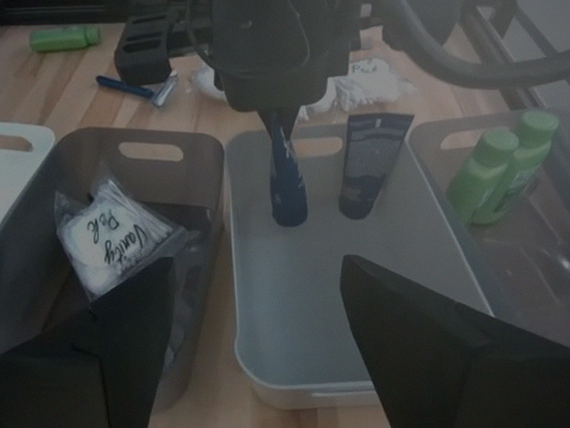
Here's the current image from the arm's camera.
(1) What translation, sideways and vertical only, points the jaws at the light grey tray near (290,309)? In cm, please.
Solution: Right by 3.6 centimetres, down by 11.8 centimetres.
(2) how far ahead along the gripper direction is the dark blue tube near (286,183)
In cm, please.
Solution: Roughly 18.5 centimetres.
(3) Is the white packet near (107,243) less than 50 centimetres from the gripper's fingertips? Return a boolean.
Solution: True
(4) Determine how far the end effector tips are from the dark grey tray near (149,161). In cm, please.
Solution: Roughly 25.1 centimetres.
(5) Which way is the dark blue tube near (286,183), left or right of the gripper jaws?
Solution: Right.
